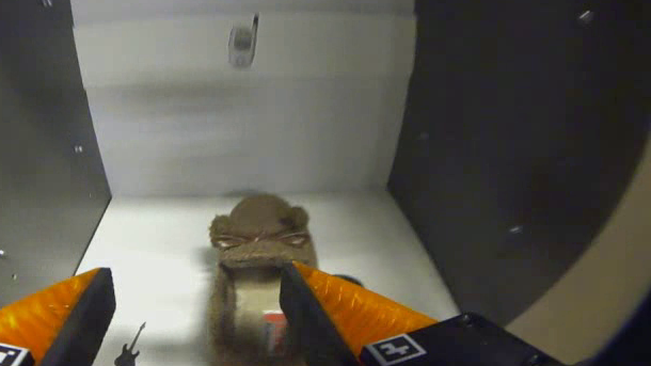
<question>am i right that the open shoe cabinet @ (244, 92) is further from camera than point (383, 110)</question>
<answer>No</answer>
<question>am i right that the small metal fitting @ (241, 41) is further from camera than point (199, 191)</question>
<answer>No</answer>
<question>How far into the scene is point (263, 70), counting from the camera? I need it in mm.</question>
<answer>302 mm</answer>
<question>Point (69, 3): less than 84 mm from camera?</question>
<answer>No</answer>
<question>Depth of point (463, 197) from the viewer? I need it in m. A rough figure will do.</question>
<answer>0.28 m</answer>
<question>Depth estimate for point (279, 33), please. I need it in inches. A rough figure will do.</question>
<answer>11 in</answer>
